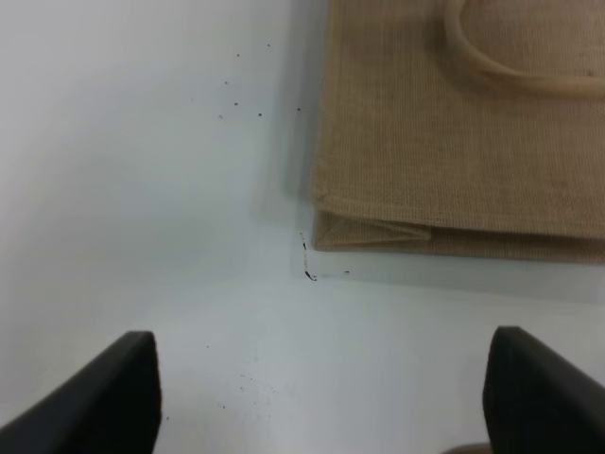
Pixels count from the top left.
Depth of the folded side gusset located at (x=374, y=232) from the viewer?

Estimated at 14 inches.

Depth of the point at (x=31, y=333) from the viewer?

Estimated at 13 inches.

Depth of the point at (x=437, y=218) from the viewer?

Estimated at 13 inches.

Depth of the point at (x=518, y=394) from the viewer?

Estimated at 4 inches.

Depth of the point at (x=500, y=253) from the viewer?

Estimated at 14 inches.

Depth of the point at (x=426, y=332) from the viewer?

Estimated at 14 inches.

